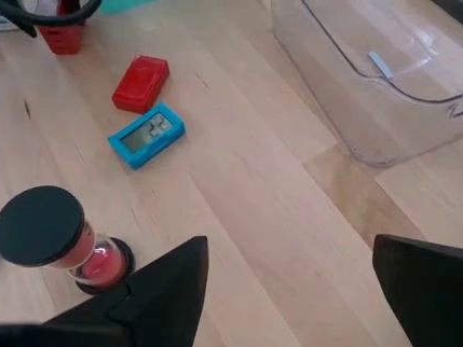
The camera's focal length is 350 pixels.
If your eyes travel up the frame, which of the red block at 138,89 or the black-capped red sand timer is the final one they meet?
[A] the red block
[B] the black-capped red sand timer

A

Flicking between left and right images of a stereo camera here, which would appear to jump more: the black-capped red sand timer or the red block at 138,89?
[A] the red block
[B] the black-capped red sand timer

B

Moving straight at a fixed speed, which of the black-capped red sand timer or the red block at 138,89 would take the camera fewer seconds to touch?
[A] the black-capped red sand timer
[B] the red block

A

